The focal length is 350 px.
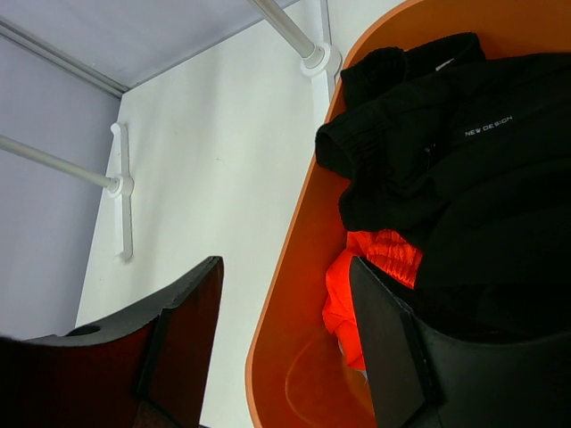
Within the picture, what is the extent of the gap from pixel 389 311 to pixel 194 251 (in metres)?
0.554

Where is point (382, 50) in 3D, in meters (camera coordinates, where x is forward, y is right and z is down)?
(0.286, 0.077, -0.138)

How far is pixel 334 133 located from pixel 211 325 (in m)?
0.164

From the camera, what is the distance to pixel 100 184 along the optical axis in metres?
0.744

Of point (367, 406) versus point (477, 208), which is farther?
point (367, 406)

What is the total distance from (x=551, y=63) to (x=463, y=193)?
135 millimetres

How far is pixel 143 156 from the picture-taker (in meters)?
0.789

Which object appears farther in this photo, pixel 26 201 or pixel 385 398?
pixel 26 201

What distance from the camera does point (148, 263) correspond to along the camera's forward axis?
67.8 centimetres

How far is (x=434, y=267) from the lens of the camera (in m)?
0.225

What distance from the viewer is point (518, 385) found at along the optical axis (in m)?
0.046

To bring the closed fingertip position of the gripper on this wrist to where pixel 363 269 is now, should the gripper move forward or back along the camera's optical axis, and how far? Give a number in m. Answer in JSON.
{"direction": "back", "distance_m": 0.024}

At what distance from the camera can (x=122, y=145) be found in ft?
2.704

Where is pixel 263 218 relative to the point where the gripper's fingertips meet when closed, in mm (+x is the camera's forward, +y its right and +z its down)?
(387, -37, -18)

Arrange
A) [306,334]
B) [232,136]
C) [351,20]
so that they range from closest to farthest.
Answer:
1. [306,334]
2. [351,20]
3. [232,136]

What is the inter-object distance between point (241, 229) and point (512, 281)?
0.417 metres

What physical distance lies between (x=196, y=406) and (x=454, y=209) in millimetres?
199

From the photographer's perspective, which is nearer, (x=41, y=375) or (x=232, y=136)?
(x=41, y=375)

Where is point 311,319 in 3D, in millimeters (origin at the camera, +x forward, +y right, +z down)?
(328, 21, 96)

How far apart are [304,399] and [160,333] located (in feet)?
0.882

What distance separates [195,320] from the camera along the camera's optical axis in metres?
0.108

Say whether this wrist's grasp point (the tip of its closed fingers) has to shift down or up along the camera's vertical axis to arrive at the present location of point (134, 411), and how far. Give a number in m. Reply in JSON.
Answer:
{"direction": "down", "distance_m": 0.019}

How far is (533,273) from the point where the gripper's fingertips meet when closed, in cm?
14.0

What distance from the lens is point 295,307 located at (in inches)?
12.11

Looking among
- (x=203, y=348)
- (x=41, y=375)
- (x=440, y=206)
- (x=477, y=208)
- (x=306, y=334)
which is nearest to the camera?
(x=41, y=375)

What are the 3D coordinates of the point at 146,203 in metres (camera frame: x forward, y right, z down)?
(0.731, -0.299, -0.030)

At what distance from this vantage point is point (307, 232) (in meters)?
0.299
